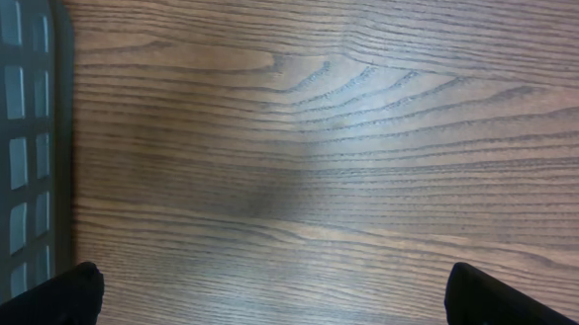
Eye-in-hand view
Going 20 cm along the direction the fingers point: short of the grey plastic basket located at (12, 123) still? True or false?
False
What side-to-side motion aligns the claw with the grey plastic basket? Roughly is fine.
Left: 13 cm
